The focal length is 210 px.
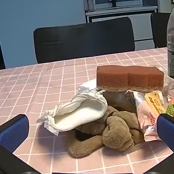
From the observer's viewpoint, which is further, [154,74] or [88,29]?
[88,29]

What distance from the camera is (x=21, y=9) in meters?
1.91

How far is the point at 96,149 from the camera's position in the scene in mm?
324

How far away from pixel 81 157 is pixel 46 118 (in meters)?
0.08

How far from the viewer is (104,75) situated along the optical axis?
1.161ft

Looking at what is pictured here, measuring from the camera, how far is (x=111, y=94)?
361 millimetres

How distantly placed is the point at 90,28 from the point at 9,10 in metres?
1.43

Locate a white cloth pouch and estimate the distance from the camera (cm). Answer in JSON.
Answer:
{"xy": [77, 115], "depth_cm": 32.2}

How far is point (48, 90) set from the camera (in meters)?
0.57

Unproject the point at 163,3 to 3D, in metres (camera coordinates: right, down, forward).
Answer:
(0.787, -0.845, 1.935)

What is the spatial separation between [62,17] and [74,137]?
180.4 centimetres

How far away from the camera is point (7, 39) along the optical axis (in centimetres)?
202.1

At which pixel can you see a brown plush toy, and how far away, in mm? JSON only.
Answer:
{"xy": [111, 136], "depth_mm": 295}

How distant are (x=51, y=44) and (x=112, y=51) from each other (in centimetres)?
24.8

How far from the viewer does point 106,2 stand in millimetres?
2439

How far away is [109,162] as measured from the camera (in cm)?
29.4

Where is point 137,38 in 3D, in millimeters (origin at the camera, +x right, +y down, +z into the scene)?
(532, -509, 2163)

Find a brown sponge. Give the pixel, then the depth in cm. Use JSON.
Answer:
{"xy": [129, 77], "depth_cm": 34.8}

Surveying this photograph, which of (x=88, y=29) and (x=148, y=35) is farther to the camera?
(x=148, y=35)

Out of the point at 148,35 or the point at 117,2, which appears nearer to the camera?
the point at 148,35
